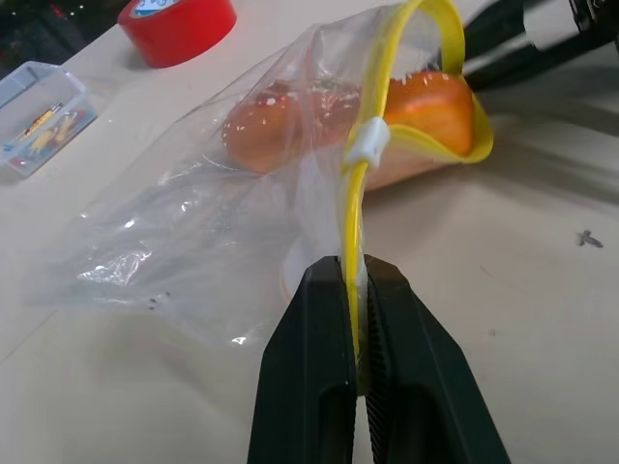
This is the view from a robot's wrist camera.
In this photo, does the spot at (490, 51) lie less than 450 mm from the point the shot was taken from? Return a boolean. True
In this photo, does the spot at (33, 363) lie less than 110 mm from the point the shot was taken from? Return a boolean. False
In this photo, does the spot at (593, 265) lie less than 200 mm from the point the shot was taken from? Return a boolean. True
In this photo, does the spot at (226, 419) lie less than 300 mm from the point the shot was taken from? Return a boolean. True
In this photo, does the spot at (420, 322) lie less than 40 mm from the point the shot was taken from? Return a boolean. False
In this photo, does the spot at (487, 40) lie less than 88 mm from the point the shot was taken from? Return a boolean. False
